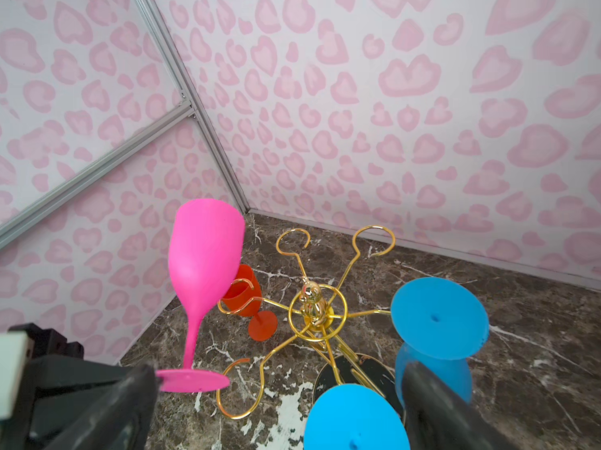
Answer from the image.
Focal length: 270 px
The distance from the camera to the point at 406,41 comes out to 46.6 centimeters.
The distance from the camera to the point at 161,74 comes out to 71.2 centimeters.
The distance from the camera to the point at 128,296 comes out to 74.3 centimeters.
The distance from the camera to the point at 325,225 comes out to 83.9 centimeters.
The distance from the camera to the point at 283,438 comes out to 48.2 centimeters.
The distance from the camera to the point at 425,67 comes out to 47.7 centimeters.
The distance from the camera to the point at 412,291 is 27.9 centimeters.
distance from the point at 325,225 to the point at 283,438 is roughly 51.6 centimeters
